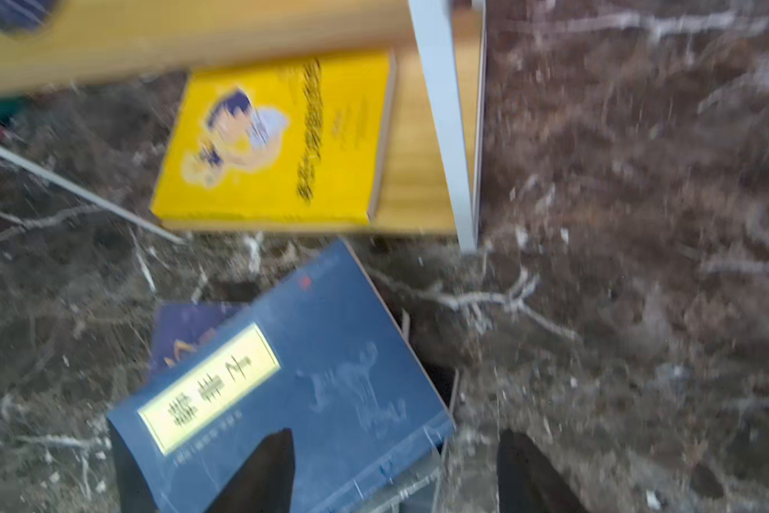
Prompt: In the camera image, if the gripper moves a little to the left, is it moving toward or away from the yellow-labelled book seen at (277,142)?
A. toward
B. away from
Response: A

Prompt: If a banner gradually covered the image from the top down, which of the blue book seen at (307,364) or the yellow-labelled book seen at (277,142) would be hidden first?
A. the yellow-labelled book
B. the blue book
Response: A

